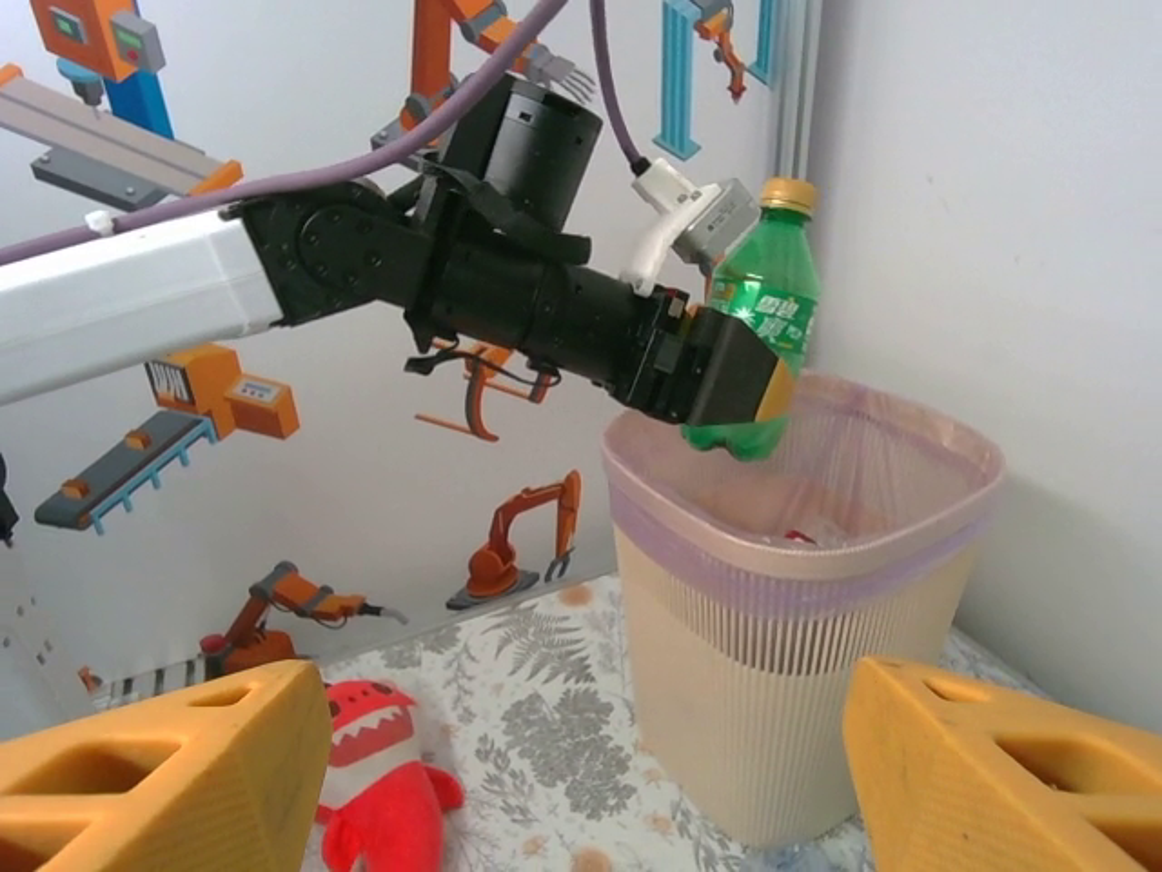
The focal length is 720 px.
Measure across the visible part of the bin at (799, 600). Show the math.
Real size ~ 24.8 cm
Edge pixels: (627, 630), (962, 589)
Size in pixels = sqrt((962 - 627)**2 + (630 - 589)**2) = 337 px
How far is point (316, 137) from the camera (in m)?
0.634
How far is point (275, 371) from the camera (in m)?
0.690
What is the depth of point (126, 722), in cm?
7.4
